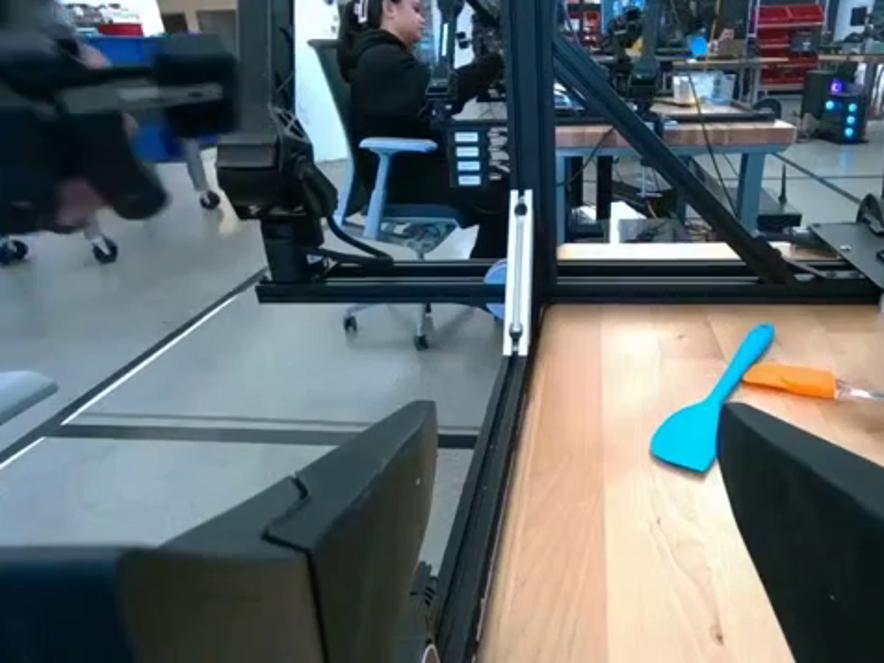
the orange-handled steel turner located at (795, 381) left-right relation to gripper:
right
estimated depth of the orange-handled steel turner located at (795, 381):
413 mm
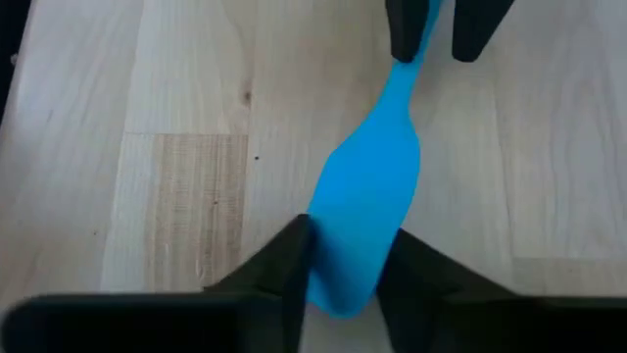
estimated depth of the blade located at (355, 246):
82 mm
